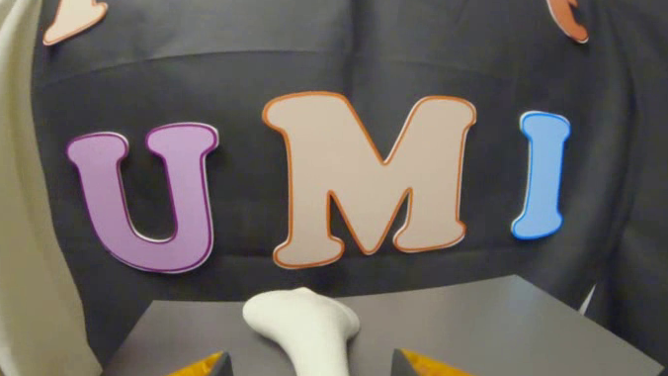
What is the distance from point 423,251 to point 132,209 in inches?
20.12

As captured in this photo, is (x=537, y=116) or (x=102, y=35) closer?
(x=102, y=35)

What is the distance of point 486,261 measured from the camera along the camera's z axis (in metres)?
0.55

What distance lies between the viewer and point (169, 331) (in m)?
0.33

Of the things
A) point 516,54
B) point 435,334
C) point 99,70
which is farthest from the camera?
point 516,54

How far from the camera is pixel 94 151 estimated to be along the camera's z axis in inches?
16.96

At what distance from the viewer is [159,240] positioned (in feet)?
1.55

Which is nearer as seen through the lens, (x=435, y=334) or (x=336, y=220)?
(x=435, y=334)

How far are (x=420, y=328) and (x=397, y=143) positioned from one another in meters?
0.31

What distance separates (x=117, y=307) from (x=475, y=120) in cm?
79.2

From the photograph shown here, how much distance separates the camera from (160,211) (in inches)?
18.42

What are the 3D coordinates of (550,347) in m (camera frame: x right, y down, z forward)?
(0.270, 0.210, 0.269)

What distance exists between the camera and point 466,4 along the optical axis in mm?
468

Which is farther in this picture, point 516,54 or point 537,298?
point 516,54

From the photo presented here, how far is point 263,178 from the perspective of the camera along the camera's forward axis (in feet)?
1.56

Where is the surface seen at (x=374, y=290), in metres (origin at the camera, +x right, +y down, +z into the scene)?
(0.072, 0.206, 0.535)

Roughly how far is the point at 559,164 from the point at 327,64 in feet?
1.66

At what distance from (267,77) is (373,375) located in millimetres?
470

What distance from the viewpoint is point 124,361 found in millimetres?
251

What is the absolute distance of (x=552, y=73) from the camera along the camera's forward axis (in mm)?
506

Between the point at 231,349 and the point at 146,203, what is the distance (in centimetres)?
31.0

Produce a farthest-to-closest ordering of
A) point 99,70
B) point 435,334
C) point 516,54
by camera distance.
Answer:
point 516,54, point 99,70, point 435,334

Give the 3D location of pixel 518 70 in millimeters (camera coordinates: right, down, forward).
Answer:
(353, -269, 497)
